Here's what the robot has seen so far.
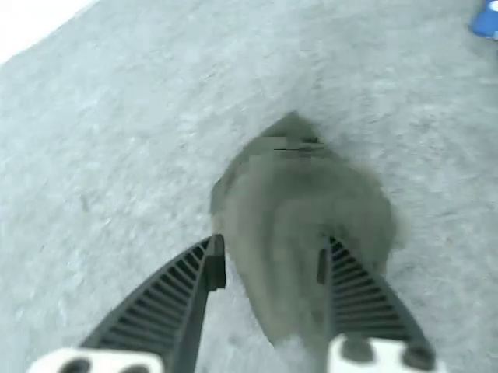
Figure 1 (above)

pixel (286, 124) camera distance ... 12.9 inches
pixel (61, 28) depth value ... 16.1 inches
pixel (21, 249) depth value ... 14.0 inches
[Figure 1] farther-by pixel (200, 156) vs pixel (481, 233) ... 2.4 inches
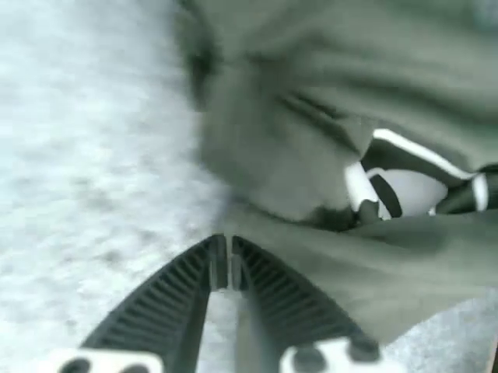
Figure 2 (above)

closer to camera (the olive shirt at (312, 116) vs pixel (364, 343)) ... Pixel (364, 343)
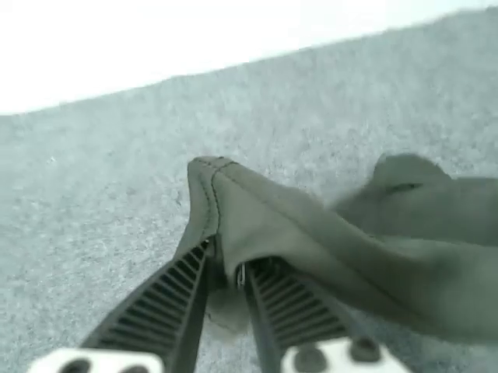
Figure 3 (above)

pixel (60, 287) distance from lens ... 15.0 inches
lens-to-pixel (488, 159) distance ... 15.0 inches
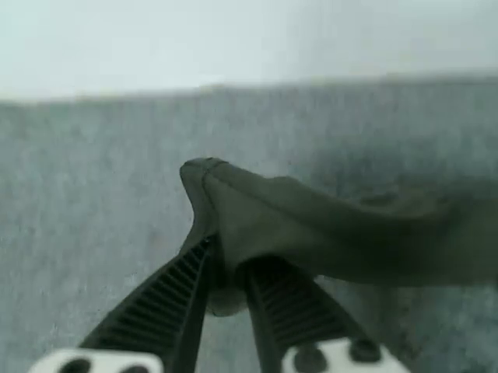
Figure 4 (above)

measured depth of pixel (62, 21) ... 14.0 inches
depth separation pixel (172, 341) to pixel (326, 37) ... 11.2 inches
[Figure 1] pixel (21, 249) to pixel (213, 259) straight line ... 12.7 inches
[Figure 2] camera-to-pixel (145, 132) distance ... 6.2 inches
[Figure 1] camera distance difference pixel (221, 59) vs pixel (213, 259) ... 9.4 inches
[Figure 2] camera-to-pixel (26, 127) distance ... 6.1 inches
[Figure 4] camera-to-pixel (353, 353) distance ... 2.9 inches
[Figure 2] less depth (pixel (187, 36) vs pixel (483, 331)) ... Pixel (187, 36)
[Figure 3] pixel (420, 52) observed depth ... 18.8 inches
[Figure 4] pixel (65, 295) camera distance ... 13.6 inches
